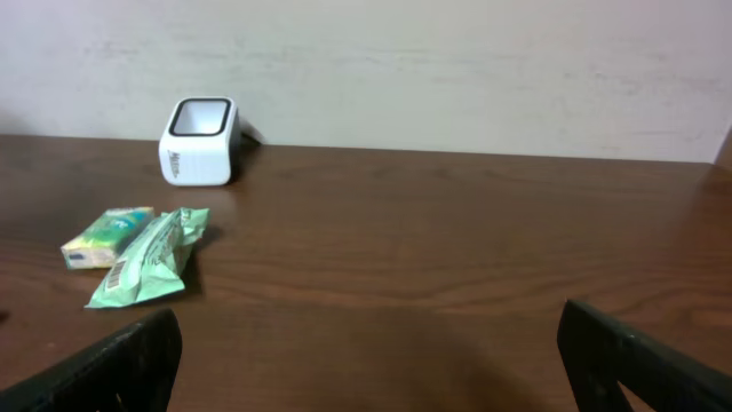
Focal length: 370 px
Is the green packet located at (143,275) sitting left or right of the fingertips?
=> Left!
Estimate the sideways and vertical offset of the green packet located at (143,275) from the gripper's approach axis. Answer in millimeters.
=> You'd move 178 mm left and 104 mm down.
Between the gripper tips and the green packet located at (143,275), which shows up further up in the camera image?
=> The green packet located at (143,275) is further up in the camera image.
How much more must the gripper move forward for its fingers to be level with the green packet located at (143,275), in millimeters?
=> About 174 mm along the axis.
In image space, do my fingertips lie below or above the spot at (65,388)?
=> In the shot, the fingertips are above the spot at (65,388).
